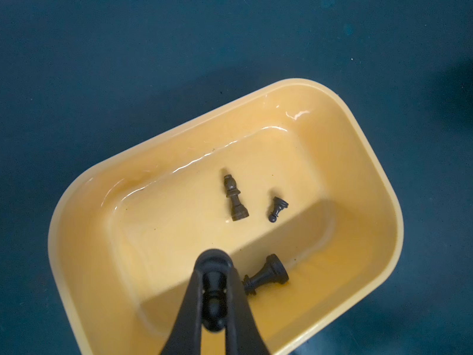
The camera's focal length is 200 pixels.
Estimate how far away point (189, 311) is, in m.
0.07
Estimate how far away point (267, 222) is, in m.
0.20
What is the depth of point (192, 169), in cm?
20.3
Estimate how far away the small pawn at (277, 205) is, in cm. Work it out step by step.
Physical size ≈ 2.2 cm
Endpoints: (268, 217), (282, 199)
Apparent size = √((282 − 268)² + (217 − 199)²) = 23 px
Depth = focal length × physical size / apparent size = 200 × 2.2 / 23 = 19.1 cm
